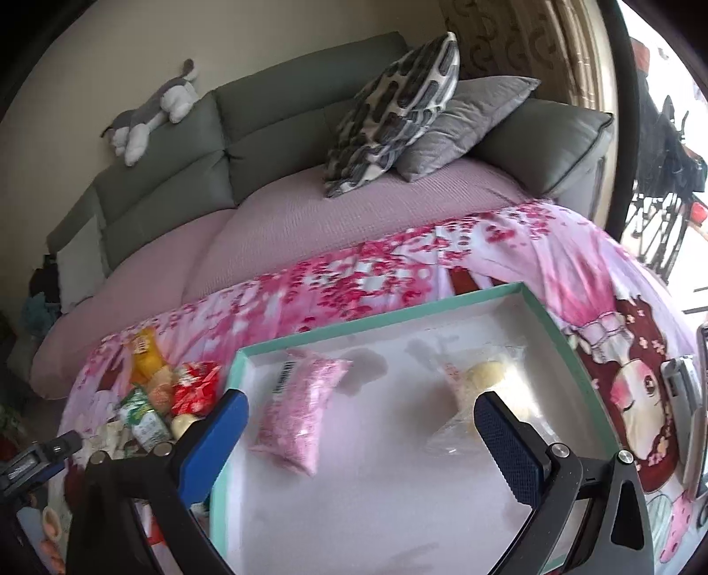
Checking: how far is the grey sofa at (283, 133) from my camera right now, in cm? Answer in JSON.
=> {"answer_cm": 76.4}
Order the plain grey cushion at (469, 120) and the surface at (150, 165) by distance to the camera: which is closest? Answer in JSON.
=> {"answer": "plain grey cushion at (469, 120)"}
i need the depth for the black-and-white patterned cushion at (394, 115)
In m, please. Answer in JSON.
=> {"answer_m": 0.395}
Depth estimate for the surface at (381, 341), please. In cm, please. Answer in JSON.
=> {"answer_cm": 25.8}
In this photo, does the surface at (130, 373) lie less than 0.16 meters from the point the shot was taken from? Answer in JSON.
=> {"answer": false}
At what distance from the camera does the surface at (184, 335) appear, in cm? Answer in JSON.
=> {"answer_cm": 34.8}
